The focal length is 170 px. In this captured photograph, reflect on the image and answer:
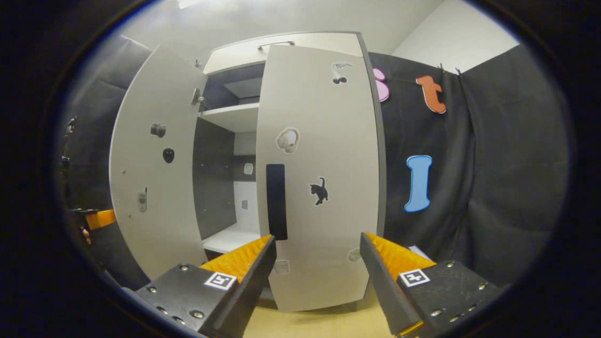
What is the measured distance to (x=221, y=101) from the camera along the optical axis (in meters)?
0.512

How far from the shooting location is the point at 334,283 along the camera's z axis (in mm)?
336

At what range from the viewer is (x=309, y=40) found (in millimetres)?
371

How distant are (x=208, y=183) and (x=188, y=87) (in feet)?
1.111

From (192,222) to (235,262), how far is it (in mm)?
381

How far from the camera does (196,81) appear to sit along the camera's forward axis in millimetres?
351

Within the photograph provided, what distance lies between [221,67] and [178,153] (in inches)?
12.39

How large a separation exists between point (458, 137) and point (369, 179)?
30.81 inches

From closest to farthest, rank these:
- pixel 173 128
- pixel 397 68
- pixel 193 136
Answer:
pixel 173 128
pixel 193 136
pixel 397 68

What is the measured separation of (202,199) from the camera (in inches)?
17.82

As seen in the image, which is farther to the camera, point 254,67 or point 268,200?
point 254,67

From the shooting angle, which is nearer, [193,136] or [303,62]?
[303,62]

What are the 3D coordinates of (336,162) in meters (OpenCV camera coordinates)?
(0.073, -0.016, 0.332)

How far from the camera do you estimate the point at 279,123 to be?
0.314 metres

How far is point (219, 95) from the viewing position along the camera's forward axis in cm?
49.4

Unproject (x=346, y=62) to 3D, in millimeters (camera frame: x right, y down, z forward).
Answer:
(110, -304, 337)

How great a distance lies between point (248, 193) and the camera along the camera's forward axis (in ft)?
2.223

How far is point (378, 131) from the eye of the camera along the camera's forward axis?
348 mm

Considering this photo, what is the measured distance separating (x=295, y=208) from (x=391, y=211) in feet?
2.024

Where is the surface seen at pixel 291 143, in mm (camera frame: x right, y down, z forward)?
(-17, -55, 318)

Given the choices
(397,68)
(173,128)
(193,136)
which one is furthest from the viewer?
(397,68)

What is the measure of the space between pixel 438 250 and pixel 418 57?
187.0 centimetres
